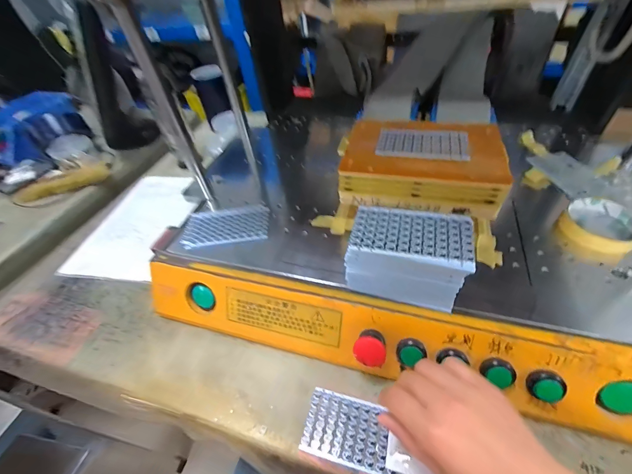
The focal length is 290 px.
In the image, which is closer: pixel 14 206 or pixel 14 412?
pixel 14 412

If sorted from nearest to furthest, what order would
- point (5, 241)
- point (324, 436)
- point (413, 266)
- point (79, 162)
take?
1. point (413, 266)
2. point (324, 436)
3. point (5, 241)
4. point (79, 162)

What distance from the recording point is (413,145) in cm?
38.7

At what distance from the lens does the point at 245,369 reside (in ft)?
1.26

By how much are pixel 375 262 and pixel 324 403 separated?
184 millimetres

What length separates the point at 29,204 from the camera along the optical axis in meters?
0.67

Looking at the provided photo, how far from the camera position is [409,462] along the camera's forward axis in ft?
0.97

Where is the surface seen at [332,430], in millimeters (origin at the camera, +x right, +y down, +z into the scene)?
(19, 216, 326)

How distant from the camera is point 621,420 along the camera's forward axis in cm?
28.6

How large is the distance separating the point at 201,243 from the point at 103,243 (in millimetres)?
298

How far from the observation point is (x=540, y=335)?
0.30 m

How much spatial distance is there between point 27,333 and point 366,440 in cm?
52.6

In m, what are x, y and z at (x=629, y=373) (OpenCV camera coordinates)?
(0.290, 0.126, 0.271)

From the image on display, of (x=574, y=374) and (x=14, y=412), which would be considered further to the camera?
(x=14, y=412)

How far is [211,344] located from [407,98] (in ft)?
1.67

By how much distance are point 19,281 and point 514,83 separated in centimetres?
107.5

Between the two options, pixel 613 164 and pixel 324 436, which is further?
pixel 613 164

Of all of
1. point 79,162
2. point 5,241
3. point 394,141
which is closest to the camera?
point 394,141

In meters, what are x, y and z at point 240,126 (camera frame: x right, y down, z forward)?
(-0.164, -0.240, 0.634)

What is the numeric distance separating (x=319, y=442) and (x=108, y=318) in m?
0.37

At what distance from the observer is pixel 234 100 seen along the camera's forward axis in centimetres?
59.8

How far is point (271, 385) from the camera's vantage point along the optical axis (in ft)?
1.20

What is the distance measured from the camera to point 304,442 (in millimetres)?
318
